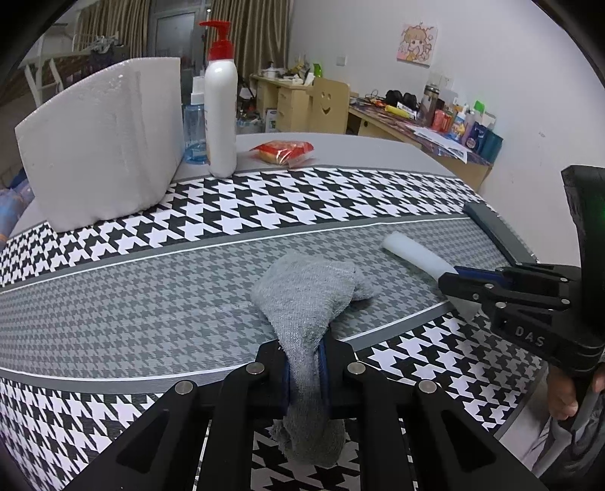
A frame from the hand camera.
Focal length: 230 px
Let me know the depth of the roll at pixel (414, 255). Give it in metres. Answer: Roughly 0.183 metres
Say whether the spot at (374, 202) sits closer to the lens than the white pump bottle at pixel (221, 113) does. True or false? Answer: False
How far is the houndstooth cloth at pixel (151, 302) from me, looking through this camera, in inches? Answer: Roughly 5.5 inches
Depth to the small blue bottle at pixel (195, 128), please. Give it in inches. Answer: Roughly 9.8 inches
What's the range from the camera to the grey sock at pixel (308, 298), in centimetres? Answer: Roughly 10.8 centimetres
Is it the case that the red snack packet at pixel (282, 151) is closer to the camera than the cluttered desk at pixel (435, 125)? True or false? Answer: True
